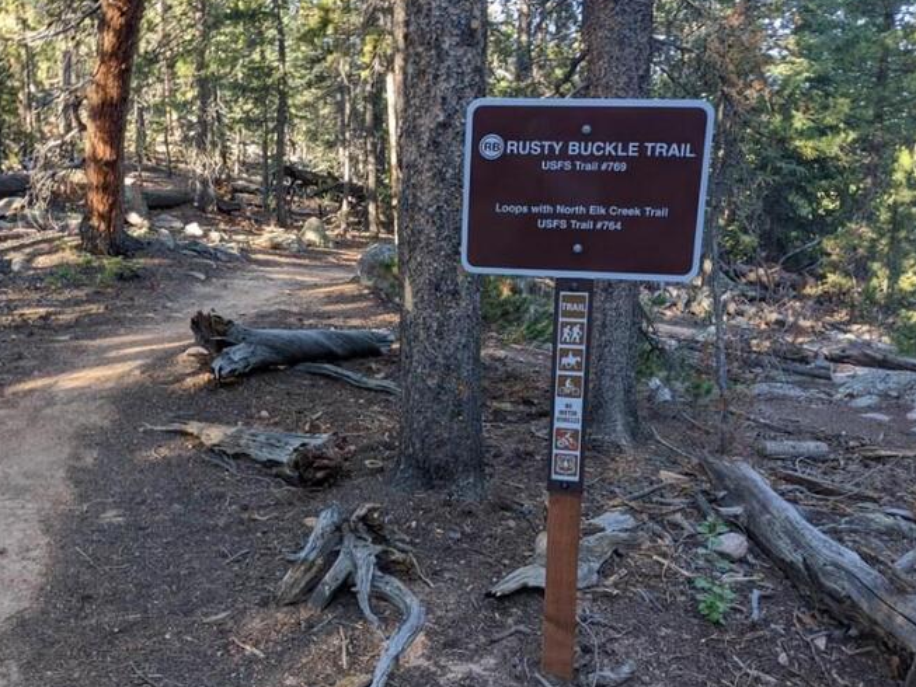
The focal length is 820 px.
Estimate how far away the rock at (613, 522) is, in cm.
513.7
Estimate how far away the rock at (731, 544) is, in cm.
494.1
